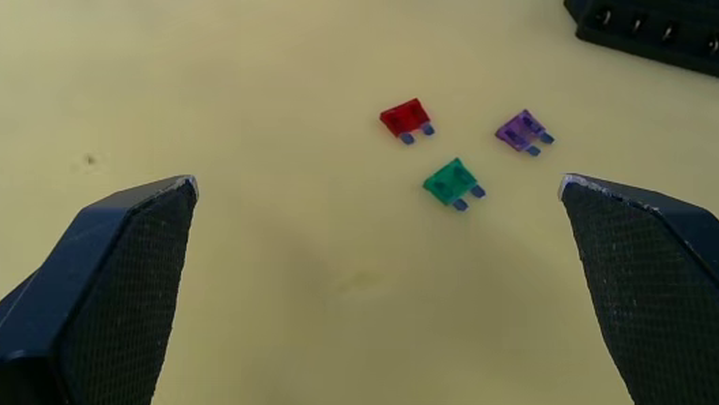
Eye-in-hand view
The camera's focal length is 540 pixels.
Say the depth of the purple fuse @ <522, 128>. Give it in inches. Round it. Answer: About 9in
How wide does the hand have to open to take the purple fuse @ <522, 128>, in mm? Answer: About 18mm
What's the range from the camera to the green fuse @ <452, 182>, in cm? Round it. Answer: About 21cm
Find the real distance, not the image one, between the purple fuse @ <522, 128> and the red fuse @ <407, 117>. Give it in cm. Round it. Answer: About 5cm
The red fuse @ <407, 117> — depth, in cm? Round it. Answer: About 23cm
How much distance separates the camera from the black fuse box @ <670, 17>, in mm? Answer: About 242mm
